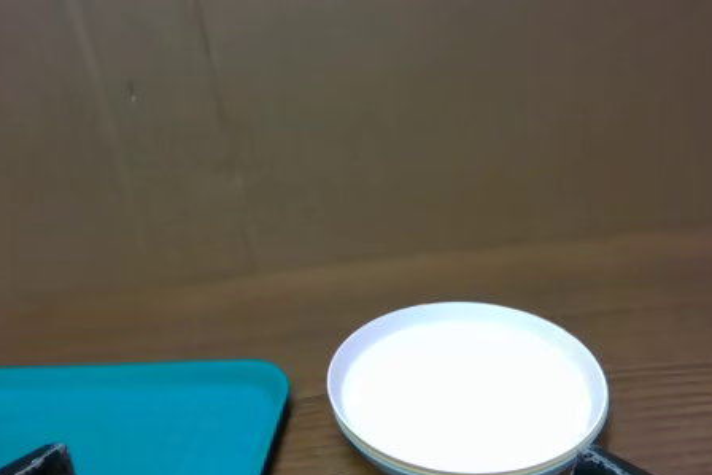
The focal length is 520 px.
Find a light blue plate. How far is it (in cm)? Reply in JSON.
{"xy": [167, 426], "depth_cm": 40.6}
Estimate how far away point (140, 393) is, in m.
0.453
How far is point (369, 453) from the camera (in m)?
0.319
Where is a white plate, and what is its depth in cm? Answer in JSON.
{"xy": [468, 386], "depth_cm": 38.0}
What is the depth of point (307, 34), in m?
0.534
